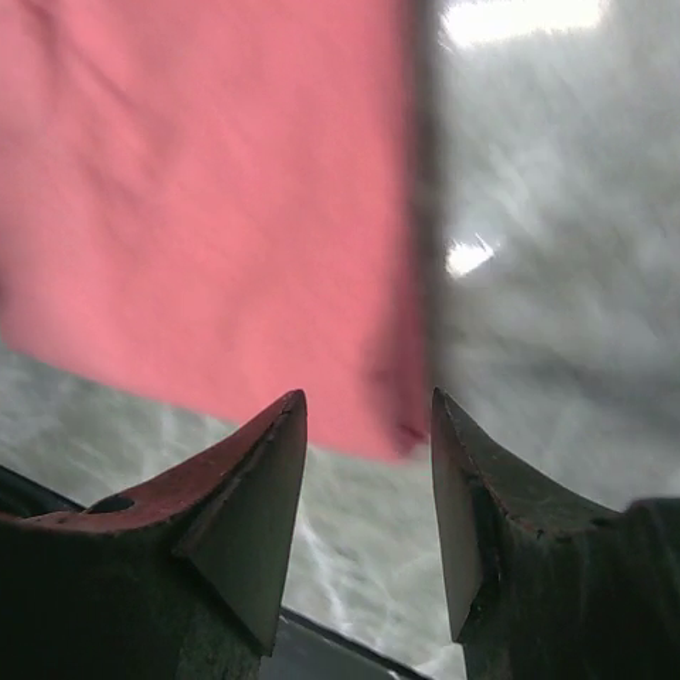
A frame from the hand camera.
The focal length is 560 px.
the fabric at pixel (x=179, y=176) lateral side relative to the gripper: Left
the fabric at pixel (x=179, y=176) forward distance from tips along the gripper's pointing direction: 7.9 cm
